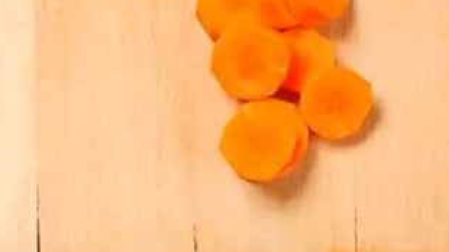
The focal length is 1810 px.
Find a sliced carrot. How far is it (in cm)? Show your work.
Pixel: (261, 138)
Edges: (236, 173), (287, 102)
Size in pixels = sqrt((287 - 236)^2 + (173 - 102)^2) = 87 px
Real size: about 2.5 cm
Depth = focal length * real size / size in pixels = 1810 * 2.5 / 87 = 52.0 cm
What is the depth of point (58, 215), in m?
0.534
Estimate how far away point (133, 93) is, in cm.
53.6
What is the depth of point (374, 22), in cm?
53.9
